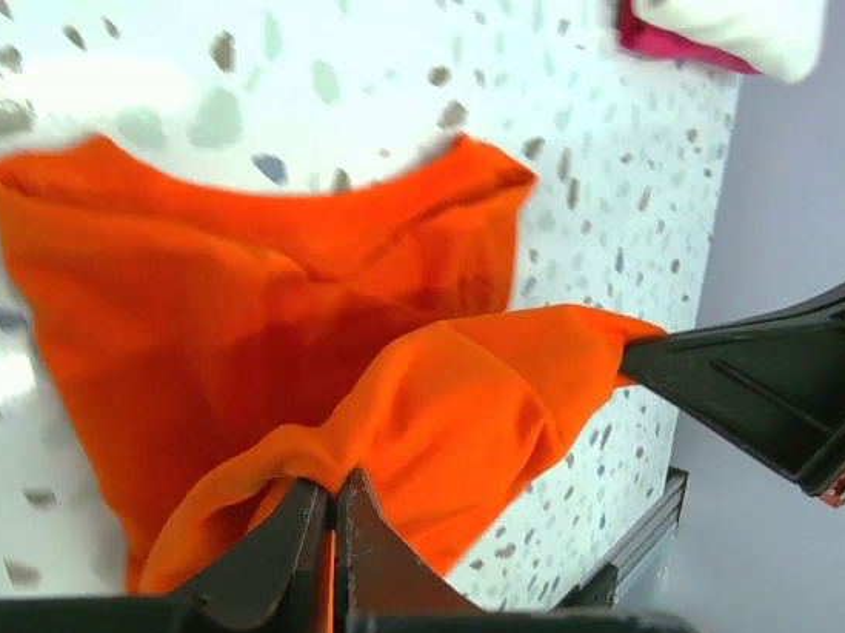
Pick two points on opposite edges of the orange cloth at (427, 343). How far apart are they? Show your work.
Actual size ≈ 23.4 cm
Edges: (49, 370), (652, 328)
Size in pixels = √((652 - 49)² + (370 - 328)²) = 604 px
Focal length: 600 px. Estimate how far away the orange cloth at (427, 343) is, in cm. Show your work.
Distance = focal length · actual size / size in pixels = 600 · 23.4 / 604 = 23.2 cm
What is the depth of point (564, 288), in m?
0.418
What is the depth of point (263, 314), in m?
0.224
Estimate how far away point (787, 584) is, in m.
0.707
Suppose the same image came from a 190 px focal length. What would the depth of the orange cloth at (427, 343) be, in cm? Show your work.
Distance = focal length · actual size / size in pixels = 190 · 23.4 / 604 = 7.4 cm
